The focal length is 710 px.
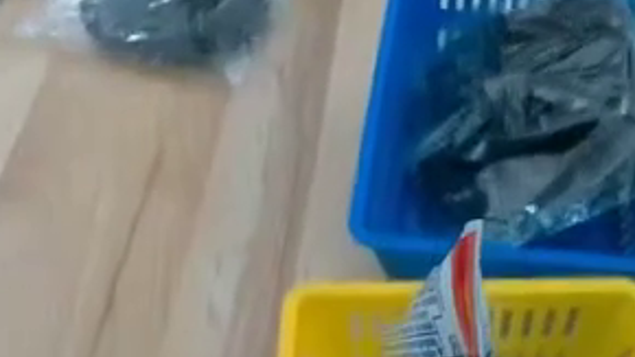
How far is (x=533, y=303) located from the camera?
0.211 m

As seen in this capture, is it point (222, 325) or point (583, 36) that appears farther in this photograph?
point (222, 325)

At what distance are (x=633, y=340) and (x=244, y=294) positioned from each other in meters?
0.150

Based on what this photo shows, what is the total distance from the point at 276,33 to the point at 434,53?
0.093 meters

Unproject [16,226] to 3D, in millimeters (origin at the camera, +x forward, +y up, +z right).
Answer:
(317, -22, -128)

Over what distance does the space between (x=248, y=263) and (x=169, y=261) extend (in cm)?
3.3

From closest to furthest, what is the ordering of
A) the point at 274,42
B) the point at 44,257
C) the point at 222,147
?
the point at 44,257, the point at 222,147, the point at 274,42

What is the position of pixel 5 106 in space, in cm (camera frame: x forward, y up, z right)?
(36.2, 3.3, -14.8)

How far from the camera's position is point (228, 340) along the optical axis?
0.274m

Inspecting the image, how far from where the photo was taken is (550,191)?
0.249 m

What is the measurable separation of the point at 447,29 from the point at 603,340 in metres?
0.169

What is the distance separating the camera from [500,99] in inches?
9.87

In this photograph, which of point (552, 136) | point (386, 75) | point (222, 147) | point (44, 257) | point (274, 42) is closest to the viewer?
point (552, 136)

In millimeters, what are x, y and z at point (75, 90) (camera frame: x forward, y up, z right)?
(364, 41, -115)

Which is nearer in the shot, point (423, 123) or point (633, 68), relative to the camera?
point (633, 68)

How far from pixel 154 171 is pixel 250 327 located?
0.302 ft

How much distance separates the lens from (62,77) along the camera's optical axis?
37.0 cm

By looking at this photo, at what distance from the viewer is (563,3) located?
10.59 inches

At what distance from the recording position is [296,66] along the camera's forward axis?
0.359 metres

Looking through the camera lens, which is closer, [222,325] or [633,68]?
[633,68]

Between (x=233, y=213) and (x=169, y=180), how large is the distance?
0.035 meters

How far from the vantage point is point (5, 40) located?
0.390 meters

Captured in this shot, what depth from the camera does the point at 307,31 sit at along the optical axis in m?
0.374
